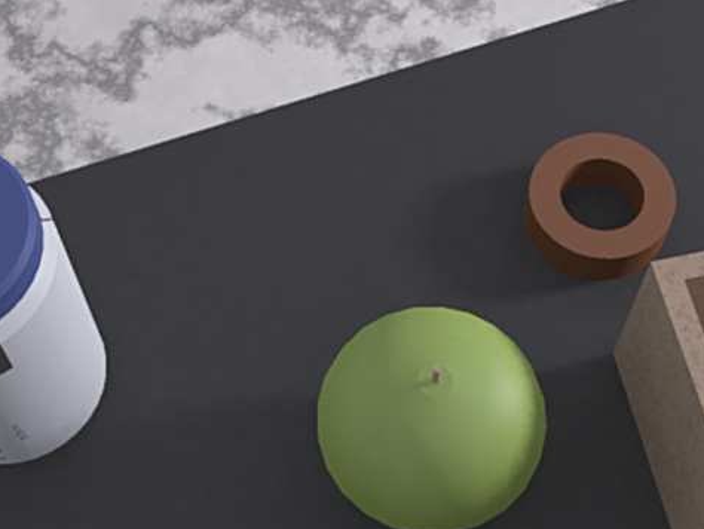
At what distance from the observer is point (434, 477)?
17.44 inches

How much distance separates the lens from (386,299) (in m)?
0.54

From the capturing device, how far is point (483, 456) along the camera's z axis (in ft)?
1.46

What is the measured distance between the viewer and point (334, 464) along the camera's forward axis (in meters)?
0.46

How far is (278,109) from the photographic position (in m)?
0.58

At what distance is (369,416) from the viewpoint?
1.468 feet

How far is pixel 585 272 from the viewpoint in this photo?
538 millimetres

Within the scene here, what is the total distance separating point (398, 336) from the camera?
1.505 feet

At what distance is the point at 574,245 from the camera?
0.53 m
